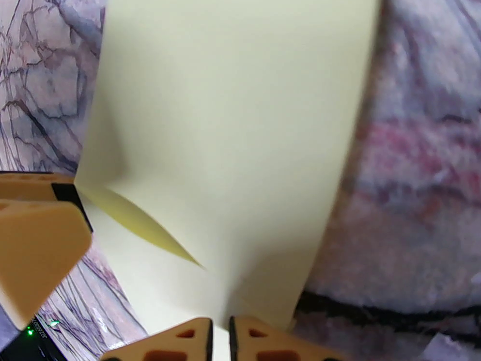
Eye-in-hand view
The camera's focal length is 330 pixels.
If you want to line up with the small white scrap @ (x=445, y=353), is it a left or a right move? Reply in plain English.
Right for the small white scrap @ (x=445, y=353).

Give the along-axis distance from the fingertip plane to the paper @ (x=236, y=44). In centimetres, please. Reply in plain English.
Around 2.3 centimetres forward.

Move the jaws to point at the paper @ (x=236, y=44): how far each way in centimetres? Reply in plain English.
Approximately 0.0 centimetres right and 7.1 centimetres up.

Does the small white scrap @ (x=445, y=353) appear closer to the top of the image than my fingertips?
No.

